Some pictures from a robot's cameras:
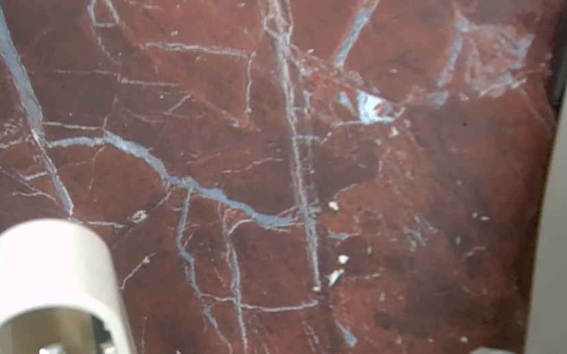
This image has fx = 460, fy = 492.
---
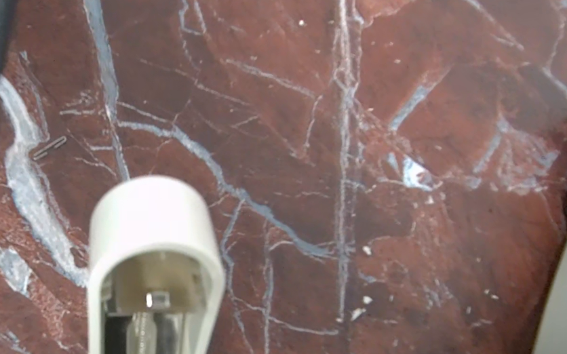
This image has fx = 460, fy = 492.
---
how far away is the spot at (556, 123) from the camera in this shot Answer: 21.4 centimetres
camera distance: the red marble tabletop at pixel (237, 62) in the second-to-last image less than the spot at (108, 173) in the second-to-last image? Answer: no
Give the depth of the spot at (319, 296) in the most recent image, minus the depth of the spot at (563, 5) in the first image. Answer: -4.4 centimetres
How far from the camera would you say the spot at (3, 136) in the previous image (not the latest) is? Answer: 13.2 centimetres
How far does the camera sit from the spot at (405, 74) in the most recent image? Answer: 20.0 centimetres
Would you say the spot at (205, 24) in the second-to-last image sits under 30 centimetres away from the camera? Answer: yes
